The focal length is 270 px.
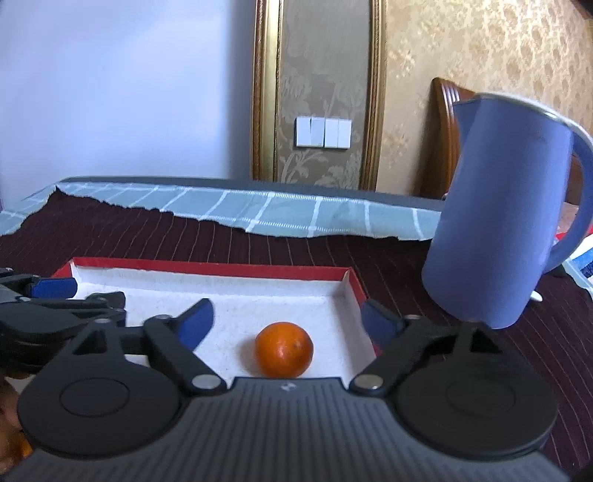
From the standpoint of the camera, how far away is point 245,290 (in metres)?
0.265

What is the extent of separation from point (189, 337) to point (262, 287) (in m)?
0.169

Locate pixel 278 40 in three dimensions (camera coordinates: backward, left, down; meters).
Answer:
(-0.640, 0.028, -0.546)

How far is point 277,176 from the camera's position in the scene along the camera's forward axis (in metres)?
0.829

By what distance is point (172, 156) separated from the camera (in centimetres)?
85.1

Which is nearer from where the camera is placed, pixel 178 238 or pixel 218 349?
pixel 218 349

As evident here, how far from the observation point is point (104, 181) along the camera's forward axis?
2.056 ft

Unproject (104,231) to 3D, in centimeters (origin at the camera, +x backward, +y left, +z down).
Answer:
(-37.1, 29.1, -0.5)

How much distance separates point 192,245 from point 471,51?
121.0cm

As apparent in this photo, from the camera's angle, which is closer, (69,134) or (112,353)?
(112,353)

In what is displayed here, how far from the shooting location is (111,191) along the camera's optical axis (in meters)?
0.550

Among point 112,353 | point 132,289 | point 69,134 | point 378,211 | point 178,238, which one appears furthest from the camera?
point 69,134

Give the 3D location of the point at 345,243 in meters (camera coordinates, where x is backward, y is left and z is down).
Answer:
(-0.361, -0.076, 0.012)

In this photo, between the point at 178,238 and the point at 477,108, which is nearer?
the point at 477,108

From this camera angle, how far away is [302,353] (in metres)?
0.182

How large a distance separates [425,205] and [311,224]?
26.0 cm

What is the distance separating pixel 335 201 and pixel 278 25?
55.7 centimetres

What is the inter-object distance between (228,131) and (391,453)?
0.910 metres

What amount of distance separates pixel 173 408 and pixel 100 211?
526mm

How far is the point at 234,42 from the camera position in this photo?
27.78 inches

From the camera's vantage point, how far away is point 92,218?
0.413 metres

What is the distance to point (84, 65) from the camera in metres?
0.645

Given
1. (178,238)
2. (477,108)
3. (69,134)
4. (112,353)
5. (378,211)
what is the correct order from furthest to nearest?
(69,134) → (378,211) → (178,238) → (477,108) → (112,353)
